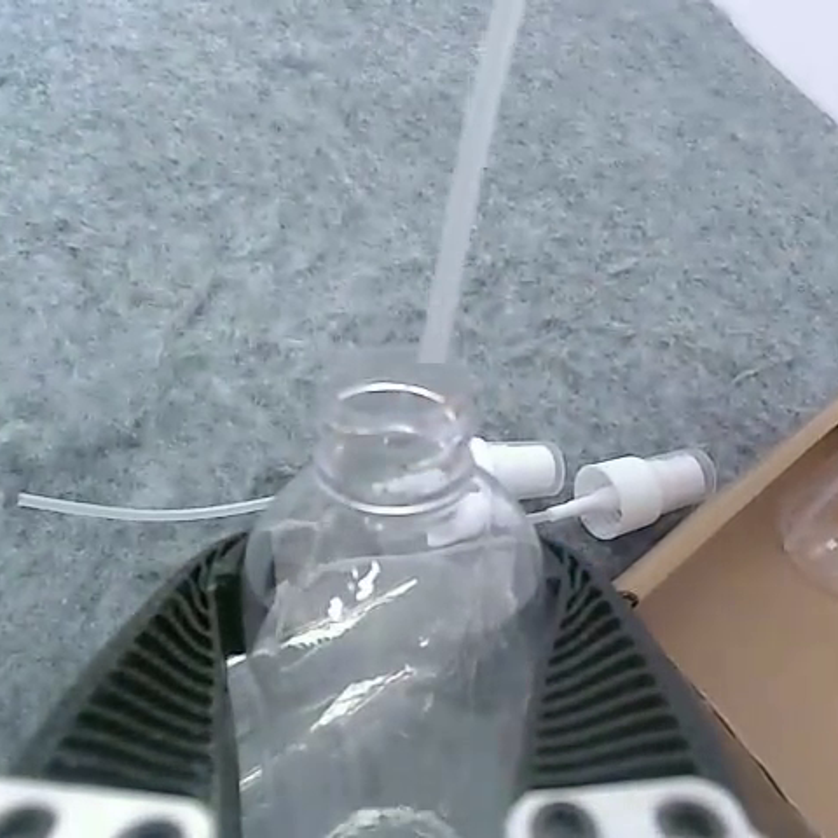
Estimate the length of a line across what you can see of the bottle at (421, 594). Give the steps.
True size ≈ 4.4 cm
Edges: (250, 594), (543, 594)
Size in pixels = 543 - 250 = 293 px
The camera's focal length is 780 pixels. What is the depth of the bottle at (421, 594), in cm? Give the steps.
Distance = focal length × true size / size in pixels = 780 × 4.4 / 293 = 11.7 cm
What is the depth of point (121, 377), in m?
0.25
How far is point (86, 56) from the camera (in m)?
0.31
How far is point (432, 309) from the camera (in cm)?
28.8
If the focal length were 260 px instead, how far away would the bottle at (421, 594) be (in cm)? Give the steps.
Distance = focal length × true size / size in pixels = 260 × 4.4 / 293 = 3.9 cm
